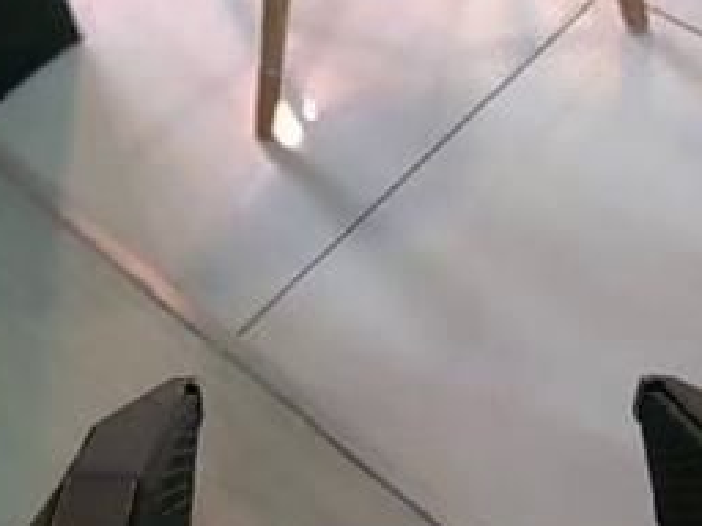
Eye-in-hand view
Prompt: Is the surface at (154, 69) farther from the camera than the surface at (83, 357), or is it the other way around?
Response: The surface at (154, 69).

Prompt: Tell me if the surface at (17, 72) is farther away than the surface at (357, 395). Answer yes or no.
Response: Yes.

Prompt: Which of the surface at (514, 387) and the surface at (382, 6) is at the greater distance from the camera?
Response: The surface at (382, 6).

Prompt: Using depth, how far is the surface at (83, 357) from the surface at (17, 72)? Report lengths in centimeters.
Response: 29.9 centimeters.

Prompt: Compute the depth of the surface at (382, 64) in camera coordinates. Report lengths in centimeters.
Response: 101.3 centimeters.

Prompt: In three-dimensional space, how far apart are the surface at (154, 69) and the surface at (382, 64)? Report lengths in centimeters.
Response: 20.8 centimeters.

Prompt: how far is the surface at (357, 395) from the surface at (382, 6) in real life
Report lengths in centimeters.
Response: 40.2 centimeters.

